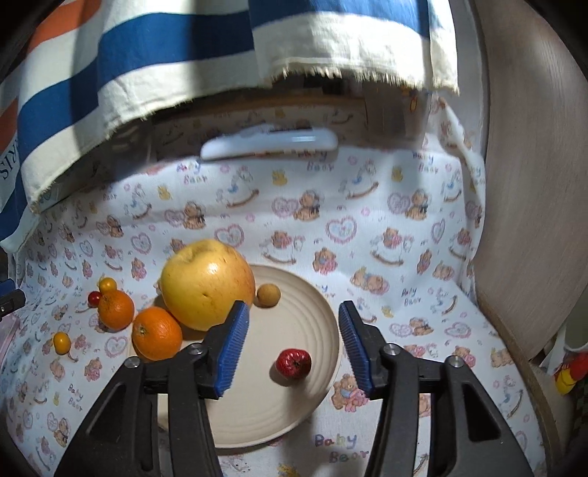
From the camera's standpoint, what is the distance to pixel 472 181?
210 millimetres

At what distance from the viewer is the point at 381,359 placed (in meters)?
0.07

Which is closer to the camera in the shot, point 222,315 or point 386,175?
point 222,315

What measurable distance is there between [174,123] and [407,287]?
0.42 metres

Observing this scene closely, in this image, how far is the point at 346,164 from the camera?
21.9 cm

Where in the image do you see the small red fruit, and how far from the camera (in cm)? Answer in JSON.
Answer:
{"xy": [293, 362], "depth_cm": 15.1}

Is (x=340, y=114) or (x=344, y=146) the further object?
(x=340, y=114)

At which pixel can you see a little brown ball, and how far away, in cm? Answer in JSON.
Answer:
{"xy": [268, 295], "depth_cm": 21.9}

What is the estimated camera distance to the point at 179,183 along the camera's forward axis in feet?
0.71

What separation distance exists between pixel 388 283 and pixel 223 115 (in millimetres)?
337

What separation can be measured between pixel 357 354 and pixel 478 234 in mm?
259

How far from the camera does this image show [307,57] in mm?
118

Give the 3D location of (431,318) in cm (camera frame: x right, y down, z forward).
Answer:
(17.0, 8.8, 23.2)

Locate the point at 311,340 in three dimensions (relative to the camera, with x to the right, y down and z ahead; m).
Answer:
(0.015, 0.081, 0.184)

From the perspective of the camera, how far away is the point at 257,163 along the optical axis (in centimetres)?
21.3

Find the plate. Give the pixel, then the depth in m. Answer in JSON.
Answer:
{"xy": [257, 411], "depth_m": 0.135}

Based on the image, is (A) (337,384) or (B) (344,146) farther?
(B) (344,146)

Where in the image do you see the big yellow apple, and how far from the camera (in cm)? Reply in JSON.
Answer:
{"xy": [208, 284], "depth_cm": 16.7}

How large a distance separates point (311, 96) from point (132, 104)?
274 mm

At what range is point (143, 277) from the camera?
0.886ft

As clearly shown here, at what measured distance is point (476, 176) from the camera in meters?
0.20

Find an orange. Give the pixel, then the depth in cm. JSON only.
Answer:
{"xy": [157, 333], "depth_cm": 15.1}
